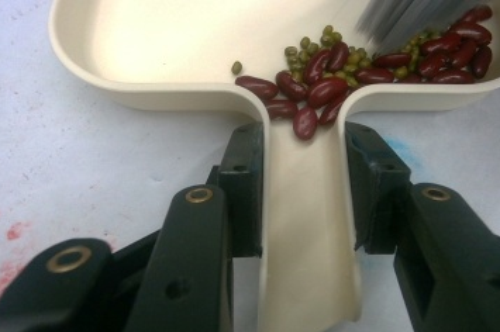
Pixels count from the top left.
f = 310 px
Taking its longest dimension, the beans measures about 14 millimetres.
The distance between the lens and the beans is 100 millimetres.
